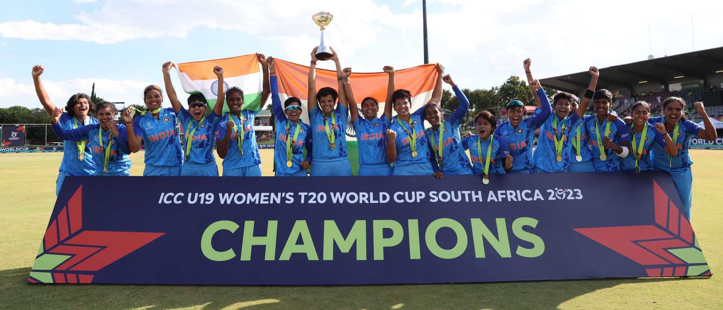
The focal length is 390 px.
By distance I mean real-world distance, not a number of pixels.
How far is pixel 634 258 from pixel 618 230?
31 centimetres

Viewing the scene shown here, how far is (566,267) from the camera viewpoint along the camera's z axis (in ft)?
12.7

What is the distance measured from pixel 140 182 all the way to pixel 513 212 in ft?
13.6

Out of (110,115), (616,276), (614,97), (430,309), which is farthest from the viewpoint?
(614,97)

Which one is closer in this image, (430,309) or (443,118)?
(430,309)

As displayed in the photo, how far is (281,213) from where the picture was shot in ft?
13.4

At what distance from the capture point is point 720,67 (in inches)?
1435

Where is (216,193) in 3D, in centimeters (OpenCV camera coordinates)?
(-158, 42, 420)

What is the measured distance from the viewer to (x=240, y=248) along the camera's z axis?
387cm

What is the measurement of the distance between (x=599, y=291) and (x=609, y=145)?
6.34ft

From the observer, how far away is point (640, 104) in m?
4.81

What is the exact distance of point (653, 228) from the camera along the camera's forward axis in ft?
13.6

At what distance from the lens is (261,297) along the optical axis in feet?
11.5

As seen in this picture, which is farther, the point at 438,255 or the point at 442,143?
the point at 442,143

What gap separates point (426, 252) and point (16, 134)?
5838 cm

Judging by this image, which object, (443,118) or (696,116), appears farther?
(696,116)

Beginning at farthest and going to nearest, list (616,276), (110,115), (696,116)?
(696,116), (110,115), (616,276)

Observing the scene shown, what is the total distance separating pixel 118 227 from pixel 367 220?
2614 millimetres

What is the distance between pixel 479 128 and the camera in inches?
190

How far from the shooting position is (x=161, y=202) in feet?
13.7

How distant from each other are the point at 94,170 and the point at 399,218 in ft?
12.9

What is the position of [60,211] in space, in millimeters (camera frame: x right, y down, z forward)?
(-3227, 608, 4133)

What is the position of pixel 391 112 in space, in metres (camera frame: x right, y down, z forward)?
(0.42, -0.59, 5.32)
